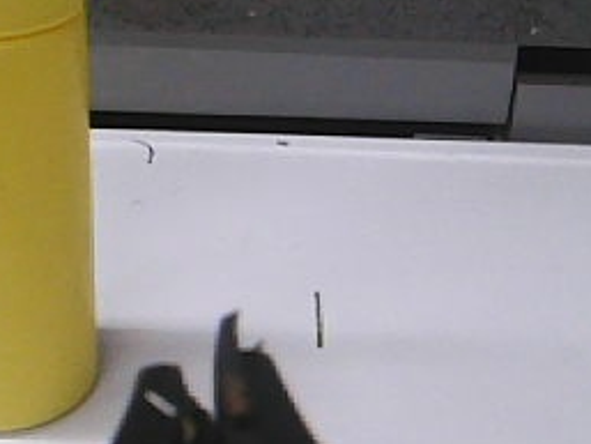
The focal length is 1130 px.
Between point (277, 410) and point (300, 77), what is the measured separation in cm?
50.5

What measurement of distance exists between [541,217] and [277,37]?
158 millimetres

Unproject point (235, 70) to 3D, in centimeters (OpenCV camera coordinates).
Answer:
(-3.1, -8.0, 59.3)

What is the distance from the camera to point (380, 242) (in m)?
0.513

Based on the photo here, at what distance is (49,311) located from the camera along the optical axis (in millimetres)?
371

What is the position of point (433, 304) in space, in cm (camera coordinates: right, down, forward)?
(5.6, 3.3, 47.4)

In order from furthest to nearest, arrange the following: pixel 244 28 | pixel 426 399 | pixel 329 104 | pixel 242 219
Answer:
pixel 329 104, pixel 244 28, pixel 242 219, pixel 426 399

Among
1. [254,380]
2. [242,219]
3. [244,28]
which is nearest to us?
[254,380]

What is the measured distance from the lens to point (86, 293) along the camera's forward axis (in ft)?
1.274

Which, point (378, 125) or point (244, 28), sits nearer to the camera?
point (244, 28)

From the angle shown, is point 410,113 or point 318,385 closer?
point 318,385

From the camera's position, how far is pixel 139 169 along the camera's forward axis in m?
0.561

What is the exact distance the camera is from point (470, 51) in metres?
0.590

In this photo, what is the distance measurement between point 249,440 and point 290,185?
461 mm

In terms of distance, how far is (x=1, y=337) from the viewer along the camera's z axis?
0.367 meters

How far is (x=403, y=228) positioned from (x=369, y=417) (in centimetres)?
13.4

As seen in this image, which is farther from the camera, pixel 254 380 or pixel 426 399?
pixel 426 399

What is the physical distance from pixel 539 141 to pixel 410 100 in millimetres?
73

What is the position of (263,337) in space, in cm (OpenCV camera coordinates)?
(-1.3, 4.5, 44.7)

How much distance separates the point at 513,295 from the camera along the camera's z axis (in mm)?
483

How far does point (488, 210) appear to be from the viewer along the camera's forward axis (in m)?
0.545

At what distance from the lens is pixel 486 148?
60.0 centimetres
